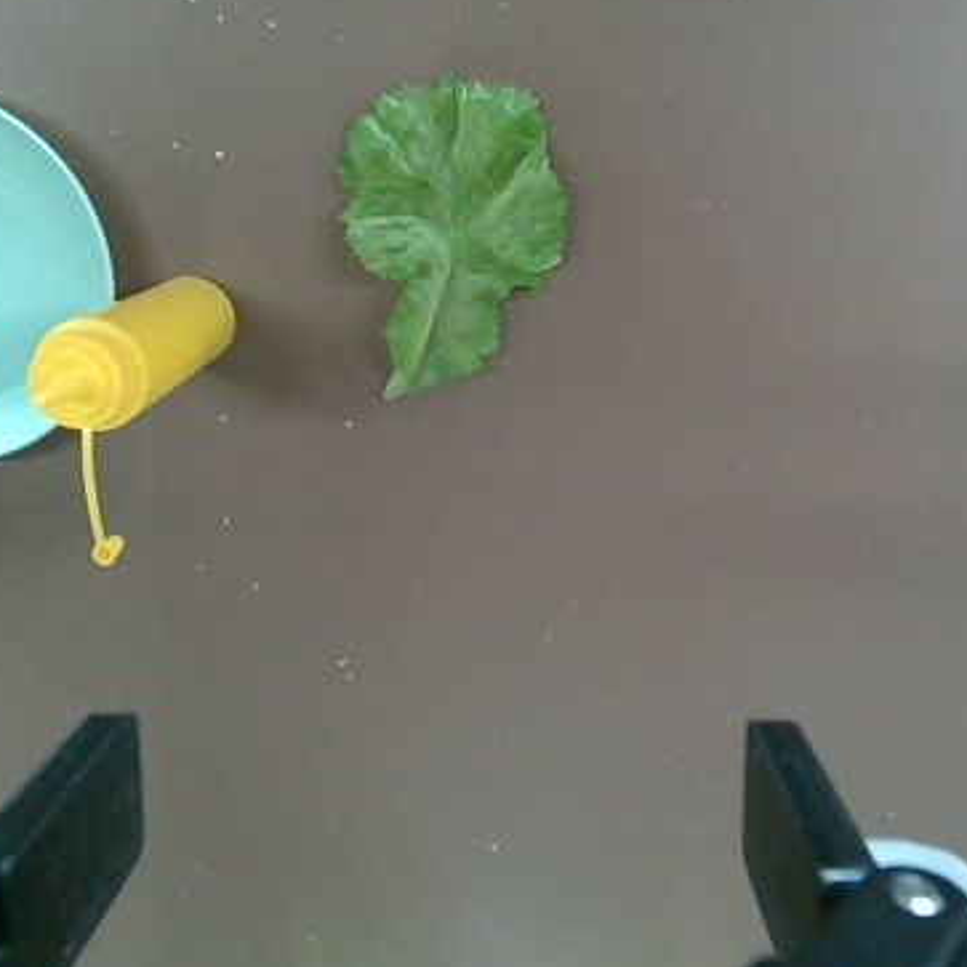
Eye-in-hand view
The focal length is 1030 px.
hey which is further back, the yellow squeeze bottle or the lettuce leaf

The lettuce leaf

What does the lettuce leaf measure across?

Around 10.9 centimeters

